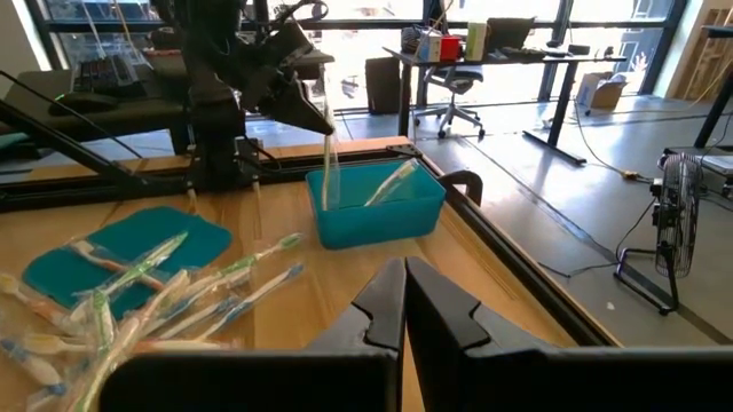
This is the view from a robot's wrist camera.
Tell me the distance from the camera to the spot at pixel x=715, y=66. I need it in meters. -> 4.25
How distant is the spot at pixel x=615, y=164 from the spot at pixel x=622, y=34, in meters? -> 2.30
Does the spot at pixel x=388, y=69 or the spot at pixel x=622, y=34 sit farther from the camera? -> spot at pixel x=622, y=34
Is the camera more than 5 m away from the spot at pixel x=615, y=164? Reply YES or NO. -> NO.
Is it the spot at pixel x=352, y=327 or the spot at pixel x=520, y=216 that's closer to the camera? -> spot at pixel x=352, y=327
